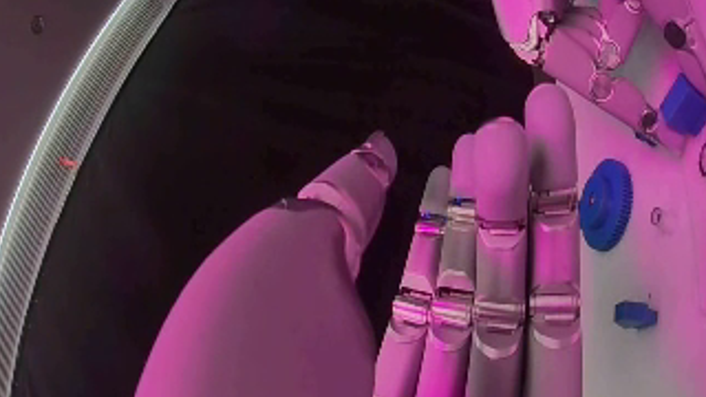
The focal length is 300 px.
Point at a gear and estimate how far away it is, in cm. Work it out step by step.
Pixel: (605, 204)
Endpoints: (606, 159), (606, 250)
Span in the image = 250 − 159 = 91 px
Real span ≈ 6.1 cm
Depth = focal length × real span ÷ span in the image = 300 × 6.1 ÷ 91 = 20.1 cm
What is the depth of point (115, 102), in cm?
102.9
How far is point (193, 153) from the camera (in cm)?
83.9
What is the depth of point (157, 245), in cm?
77.0
